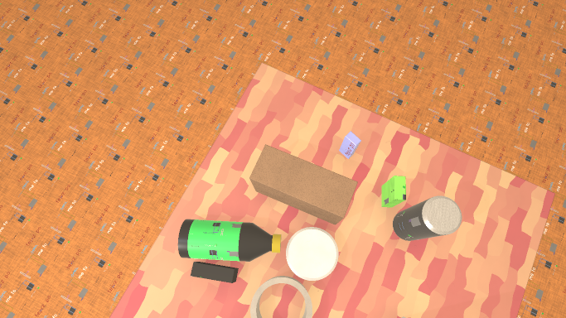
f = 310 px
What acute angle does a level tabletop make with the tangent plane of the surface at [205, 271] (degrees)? 0°.
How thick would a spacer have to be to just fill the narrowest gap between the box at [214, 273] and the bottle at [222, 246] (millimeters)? 5 millimetres.
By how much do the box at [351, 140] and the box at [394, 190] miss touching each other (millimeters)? 76 millimetres.
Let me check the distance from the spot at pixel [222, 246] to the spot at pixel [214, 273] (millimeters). 50 millimetres.
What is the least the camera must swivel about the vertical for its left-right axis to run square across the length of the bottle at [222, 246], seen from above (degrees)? 82°.
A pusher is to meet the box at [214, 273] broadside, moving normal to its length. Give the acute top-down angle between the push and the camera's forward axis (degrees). 10°.
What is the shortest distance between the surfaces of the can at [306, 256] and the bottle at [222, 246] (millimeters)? 9 millimetres.
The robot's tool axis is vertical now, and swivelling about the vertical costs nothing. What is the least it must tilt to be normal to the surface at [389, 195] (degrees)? 90°.
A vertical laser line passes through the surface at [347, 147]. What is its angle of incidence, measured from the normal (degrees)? 90°.
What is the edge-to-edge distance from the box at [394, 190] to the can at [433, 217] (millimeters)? 14 millimetres.
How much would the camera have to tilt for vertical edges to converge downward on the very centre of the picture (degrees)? 18°.
